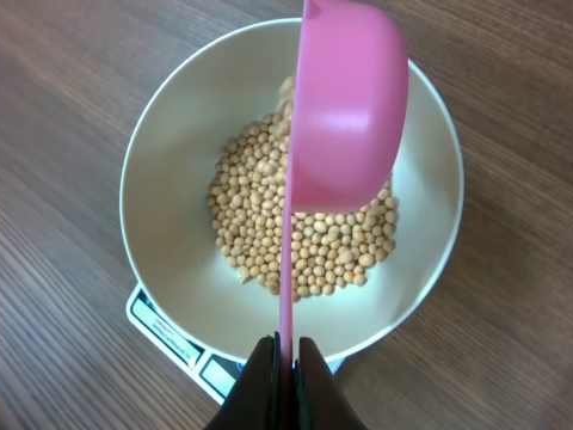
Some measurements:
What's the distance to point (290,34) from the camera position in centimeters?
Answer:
roughly 19.4 cm
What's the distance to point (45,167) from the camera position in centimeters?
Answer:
roughly 35.2 cm
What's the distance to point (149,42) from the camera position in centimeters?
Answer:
roughly 34.0 cm
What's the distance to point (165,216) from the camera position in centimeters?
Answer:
roughly 23.0 cm
